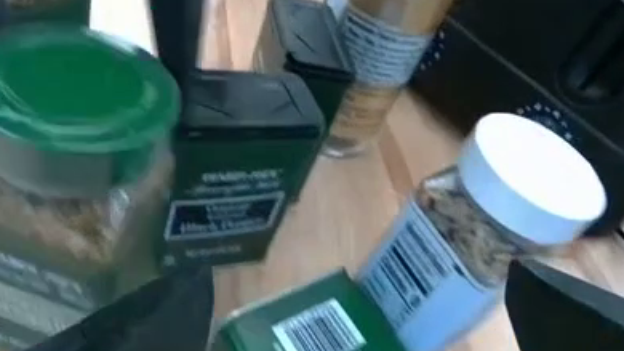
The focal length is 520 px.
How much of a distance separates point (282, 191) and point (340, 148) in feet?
0.346

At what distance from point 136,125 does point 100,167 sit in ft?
0.037

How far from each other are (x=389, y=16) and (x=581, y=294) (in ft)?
0.591

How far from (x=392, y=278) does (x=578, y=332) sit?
0.359 feet

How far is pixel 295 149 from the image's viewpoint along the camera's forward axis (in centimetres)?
18.2

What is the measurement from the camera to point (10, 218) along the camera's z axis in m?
0.115

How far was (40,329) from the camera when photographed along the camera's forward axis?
0.147m

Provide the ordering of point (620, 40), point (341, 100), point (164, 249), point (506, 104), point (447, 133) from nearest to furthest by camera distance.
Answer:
point (164, 249) → point (341, 100) → point (620, 40) → point (506, 104) → point (447, 133)

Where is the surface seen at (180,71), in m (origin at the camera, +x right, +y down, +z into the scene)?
(-0.034, -0.027, 0.137)

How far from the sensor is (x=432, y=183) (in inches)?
6.81

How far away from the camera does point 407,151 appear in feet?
1.078

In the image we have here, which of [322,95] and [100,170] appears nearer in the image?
[100,170]

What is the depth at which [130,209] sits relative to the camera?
0.121m

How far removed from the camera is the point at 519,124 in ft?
0.561

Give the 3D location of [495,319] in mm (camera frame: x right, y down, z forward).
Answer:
(91, 71, 254)

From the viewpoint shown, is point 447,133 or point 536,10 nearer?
point 536,10

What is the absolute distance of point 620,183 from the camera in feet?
0.974

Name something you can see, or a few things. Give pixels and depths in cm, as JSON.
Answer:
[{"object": "white-lidded jar", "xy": [501, 220], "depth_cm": 15.0}, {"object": "tan-lidded jar", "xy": [389, 4], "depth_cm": 23.5}]
